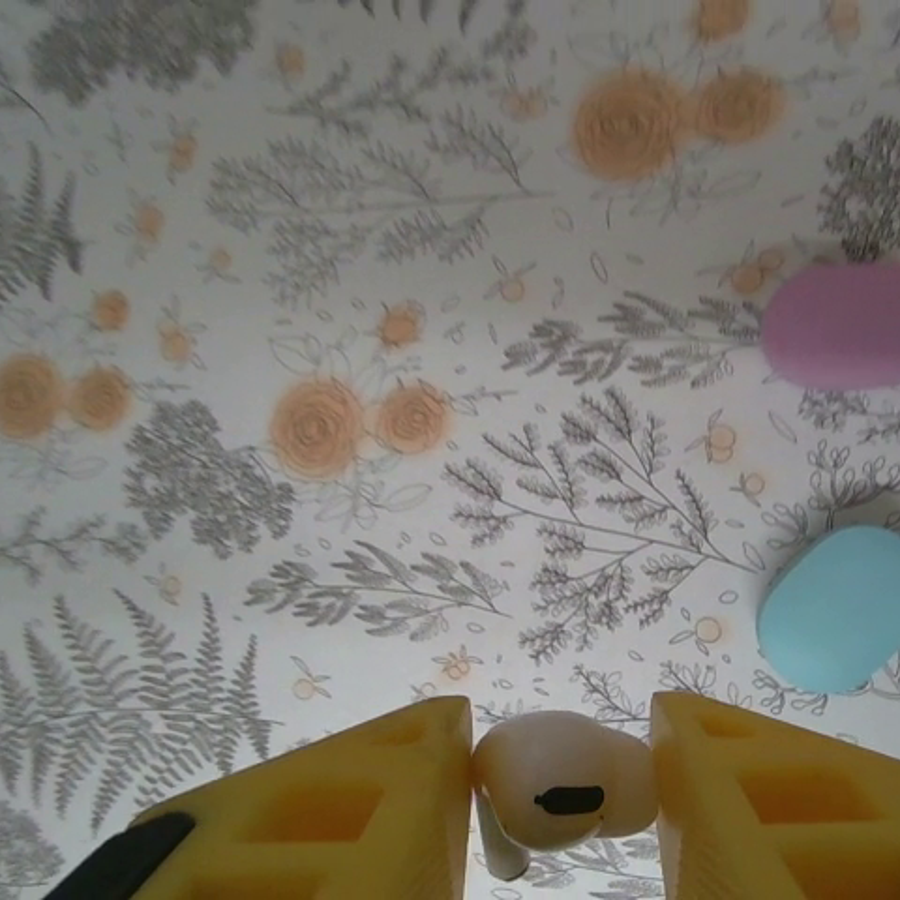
the earbud at (561,779) distance from fingertips - 0.4 inches
